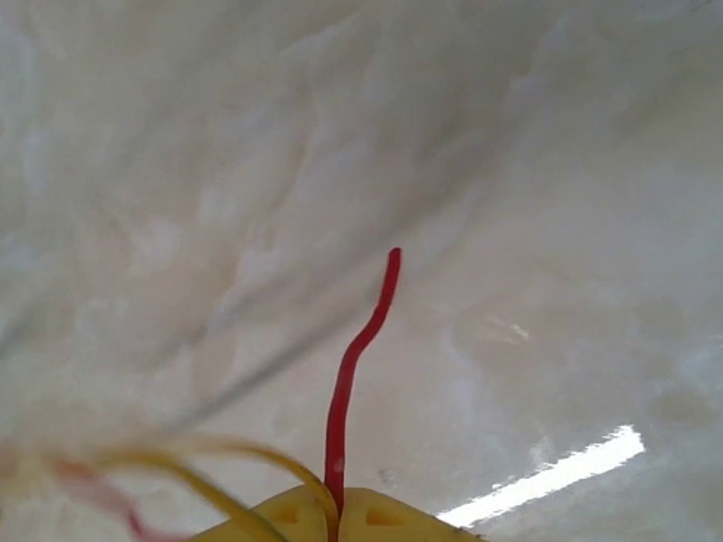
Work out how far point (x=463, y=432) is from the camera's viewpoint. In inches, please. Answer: 6.4in
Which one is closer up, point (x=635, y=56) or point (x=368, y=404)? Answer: point (x=635, y=56)
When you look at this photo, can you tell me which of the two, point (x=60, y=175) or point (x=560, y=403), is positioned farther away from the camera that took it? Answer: point (x=60, y=175)
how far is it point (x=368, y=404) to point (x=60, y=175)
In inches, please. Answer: 4.8in
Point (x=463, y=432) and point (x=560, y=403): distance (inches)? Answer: 1.1in
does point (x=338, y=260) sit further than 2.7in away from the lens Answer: yes
